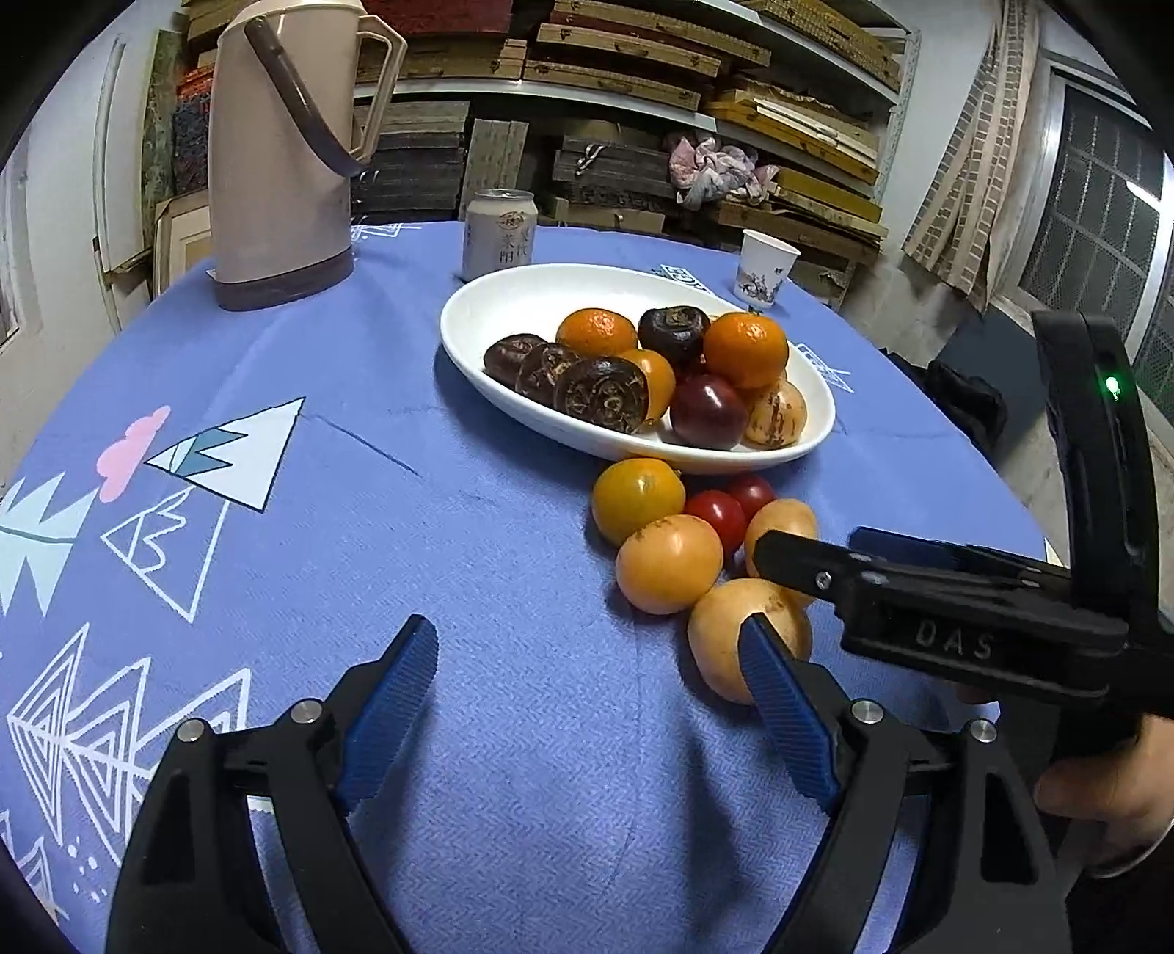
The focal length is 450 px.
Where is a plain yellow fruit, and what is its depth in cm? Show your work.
Position in the image: (670, 561)
Edges: (628, 599), (712, 527)
Size in the image = sqrt((712 - 628)^2 + (599 - 527)^2) = 111 px
Physical size ≈ 4.0 cm
Depth = focal length * physical size / size in the image = 450 * 4.0 / 111 = 16.2 cm
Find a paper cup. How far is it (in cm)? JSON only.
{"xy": [768, 260], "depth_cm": 43.7}
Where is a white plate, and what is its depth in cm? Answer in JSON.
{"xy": [532, 299], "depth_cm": 32.0}
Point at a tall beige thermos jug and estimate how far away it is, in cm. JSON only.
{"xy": [275, 233], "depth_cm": 27.4}
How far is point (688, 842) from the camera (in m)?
0.109
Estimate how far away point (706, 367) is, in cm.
23.5
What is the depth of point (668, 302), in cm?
35.8
